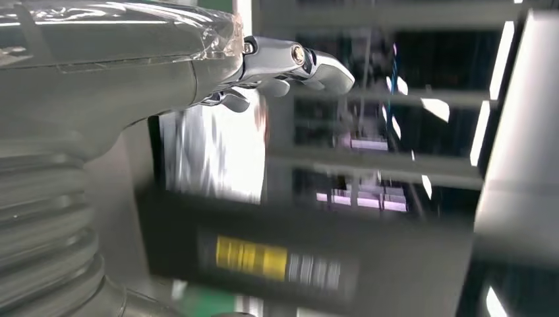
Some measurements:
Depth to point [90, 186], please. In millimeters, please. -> 281mm
